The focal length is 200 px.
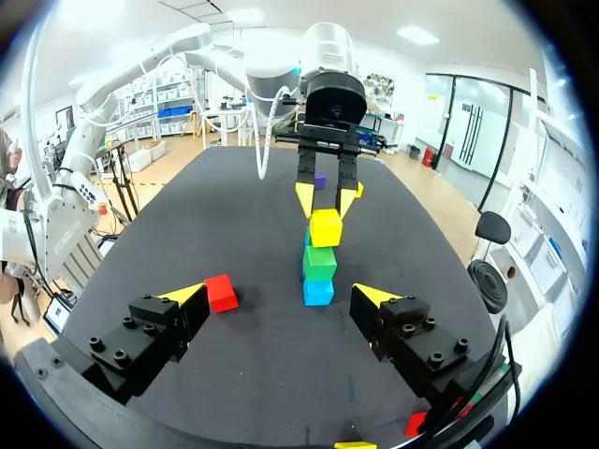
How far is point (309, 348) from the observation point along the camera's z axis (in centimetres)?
17.6

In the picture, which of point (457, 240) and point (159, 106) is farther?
point (159, 106)

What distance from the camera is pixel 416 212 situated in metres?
0.410

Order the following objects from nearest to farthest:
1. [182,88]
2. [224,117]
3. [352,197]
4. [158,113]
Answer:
[352,197], [224,117], [182,88], [158,113]

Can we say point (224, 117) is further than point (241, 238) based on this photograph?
Yes

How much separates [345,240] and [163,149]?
341.9cm

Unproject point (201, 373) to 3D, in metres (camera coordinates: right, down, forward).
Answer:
(-0.086, 0.156, 0.138)

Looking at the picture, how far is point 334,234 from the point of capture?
0.206m

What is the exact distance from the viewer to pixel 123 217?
592 millimetres

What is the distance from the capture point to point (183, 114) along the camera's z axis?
3444 millimetres

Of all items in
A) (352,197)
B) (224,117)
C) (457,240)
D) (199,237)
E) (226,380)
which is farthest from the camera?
(224,117)

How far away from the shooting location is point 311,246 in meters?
0.222

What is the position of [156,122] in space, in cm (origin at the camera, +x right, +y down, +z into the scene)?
(-291.7, -215.8, 333.6)

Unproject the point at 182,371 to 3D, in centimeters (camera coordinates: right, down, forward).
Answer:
(-10.7, 15.7, 13.4)

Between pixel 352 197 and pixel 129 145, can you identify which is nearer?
pixel 352 197

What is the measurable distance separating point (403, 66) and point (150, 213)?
5156 millimetres

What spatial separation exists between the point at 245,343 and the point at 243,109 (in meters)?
2.335

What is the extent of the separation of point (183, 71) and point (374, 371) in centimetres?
485.0

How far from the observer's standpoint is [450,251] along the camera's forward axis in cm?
30.4

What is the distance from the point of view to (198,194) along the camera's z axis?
0.408 metres

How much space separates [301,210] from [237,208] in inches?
4.91

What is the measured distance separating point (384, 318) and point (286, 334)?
15.5 centimetres

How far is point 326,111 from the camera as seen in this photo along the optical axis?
20.0 cm
